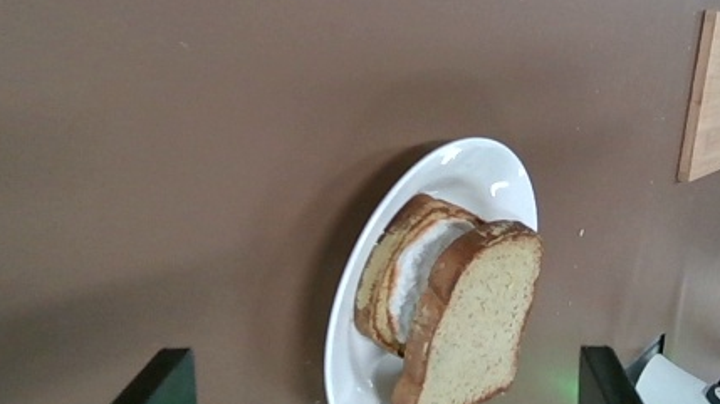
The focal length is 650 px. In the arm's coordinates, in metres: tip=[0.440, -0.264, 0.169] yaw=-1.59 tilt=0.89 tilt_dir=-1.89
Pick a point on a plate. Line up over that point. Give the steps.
Plate: pixel (470, 173)
Spot straight below the gripper: (88, 185)
Error right in the picture ≈ 0.240 m
Error up in the picture ≈ -0.072 m
Picture right, in the arm's axes = (cos(yaw), sin(yaw)) = (cos(-1.59), sin(-1.59)) = (-0.019, -1.000)
Picture up, in the arm's axes = (-sin(yaw), cos(yaw)) = (1.000, -0.019)
Move = error right × picture right + error up × picture up = 0.240 × (-0.019, -1.000) + (-0.072) × (1.000, -0.019) = (-0.077, -0.239) m
New position = tip + move = (0.440, -0.264) + (-0.077, -0.239) = (0.363, -0.503) m
Length of the move = √((-0.077)² + (-0.239)²) = 0.251 m
Already lined up (within 0.02 m)? 0.251 ≥ 0.02, so no
